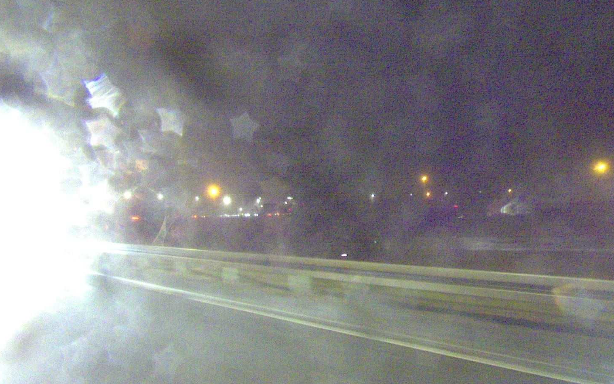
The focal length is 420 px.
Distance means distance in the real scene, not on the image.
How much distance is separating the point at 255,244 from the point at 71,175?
11.1 meters

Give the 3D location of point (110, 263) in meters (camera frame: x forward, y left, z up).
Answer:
(13.79, 6.51, -2.29)

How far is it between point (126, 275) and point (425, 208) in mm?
7776

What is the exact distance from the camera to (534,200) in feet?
34.6

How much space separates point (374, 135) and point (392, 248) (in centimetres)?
353

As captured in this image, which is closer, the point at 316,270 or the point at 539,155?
the point at 316,270

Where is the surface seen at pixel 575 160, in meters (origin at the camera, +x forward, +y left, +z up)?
(10.83, -6.74, 0.76)

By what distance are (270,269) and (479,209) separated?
22.8ft

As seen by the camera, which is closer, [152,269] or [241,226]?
[152,269]

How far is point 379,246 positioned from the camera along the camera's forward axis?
1218 centimetres

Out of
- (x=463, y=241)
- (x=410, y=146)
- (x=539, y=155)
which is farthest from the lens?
(x=410, y=146)

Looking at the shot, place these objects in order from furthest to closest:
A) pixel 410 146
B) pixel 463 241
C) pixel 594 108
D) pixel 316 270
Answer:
1. pixel 410 146
2. pixel 594 108
3. pixel 463 241
4. pixel 316 270

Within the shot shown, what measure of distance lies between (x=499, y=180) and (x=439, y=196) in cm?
262

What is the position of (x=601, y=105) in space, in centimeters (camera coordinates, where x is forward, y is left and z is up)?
(1041, -705, 200)

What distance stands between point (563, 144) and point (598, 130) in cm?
143

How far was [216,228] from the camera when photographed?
637 inches

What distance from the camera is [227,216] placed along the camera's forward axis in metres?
16.8

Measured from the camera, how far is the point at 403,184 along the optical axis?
11.6 metres

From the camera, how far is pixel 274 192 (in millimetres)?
22622

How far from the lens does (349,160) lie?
1411cm

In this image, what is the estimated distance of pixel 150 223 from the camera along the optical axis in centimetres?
1970

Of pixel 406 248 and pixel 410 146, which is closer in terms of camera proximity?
pixel 406 248

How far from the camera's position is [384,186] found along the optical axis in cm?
1209
